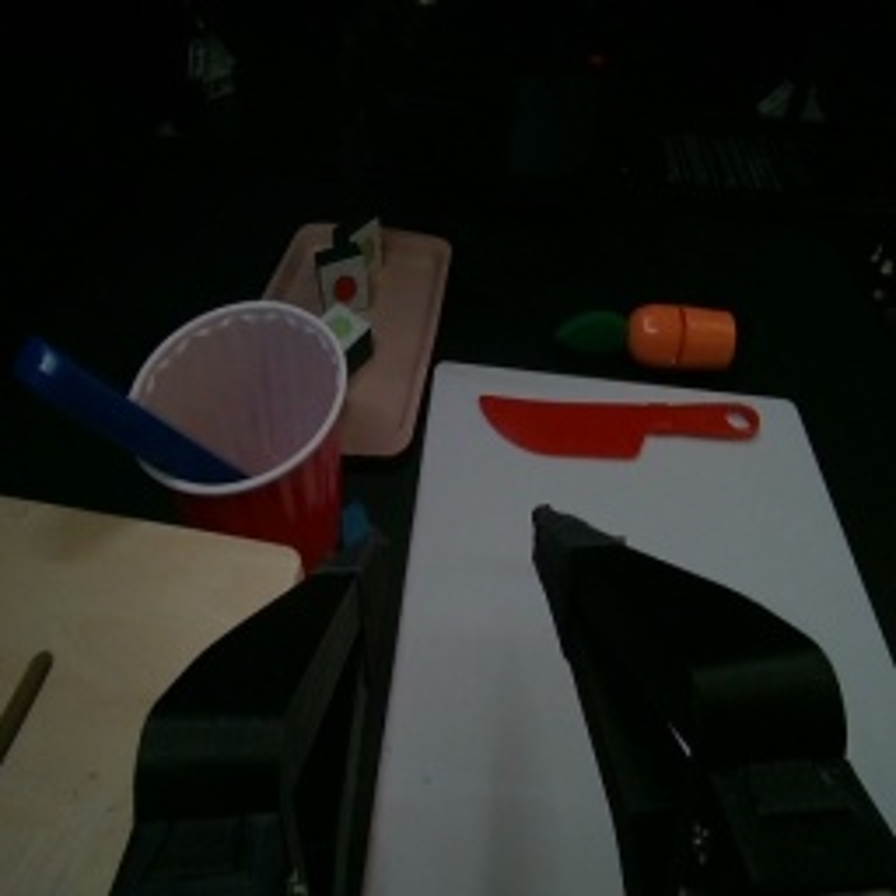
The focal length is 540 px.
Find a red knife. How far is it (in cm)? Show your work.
Location: (614, 425)
Edge pixels: (490, 426), (753, 434)
Size in pixels = √((753 − 490)² + (434 − 426)²) = 263 px
Real size ≈ 17.4 cm
Depth = focal length × real size ÷ size in pixels = 540 × 17.4 ÷ 263 = 35.7 cm
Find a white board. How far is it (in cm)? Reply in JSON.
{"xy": [719, 561], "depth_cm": 30.5}
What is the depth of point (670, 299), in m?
0.45
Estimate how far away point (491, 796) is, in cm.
23.7
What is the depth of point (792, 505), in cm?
32.8
